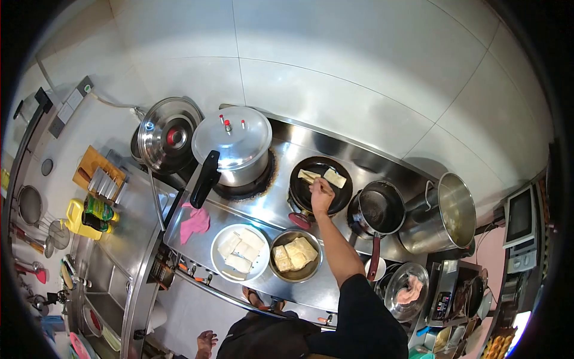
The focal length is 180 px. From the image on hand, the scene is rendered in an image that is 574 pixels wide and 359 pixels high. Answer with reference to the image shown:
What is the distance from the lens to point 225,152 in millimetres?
610

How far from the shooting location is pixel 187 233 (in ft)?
2.458

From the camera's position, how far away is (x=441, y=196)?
546 millimetres

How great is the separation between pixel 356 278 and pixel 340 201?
394 mm

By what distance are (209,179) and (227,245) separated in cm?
27.3

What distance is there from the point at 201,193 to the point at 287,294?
53.9 centimetres

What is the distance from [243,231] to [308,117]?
566 mm

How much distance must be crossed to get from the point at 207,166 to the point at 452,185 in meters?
1.007

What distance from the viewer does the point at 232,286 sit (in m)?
1.310

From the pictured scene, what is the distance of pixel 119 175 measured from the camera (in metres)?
0.729

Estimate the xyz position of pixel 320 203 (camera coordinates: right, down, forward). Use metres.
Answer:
(0.129, 0.059, 0.603)

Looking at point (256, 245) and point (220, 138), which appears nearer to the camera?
point (220, 138)

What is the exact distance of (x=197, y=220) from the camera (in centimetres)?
76.3

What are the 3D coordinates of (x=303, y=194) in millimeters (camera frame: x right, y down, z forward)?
(102, 37, 863)

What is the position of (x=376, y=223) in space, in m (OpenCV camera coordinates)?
(0.429, 0.169, 0.740)

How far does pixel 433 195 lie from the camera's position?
51.6 cm

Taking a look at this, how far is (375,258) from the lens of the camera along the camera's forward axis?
22.33 inches

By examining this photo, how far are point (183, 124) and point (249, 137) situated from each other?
19.35 inches

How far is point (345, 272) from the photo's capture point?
1.358 feet
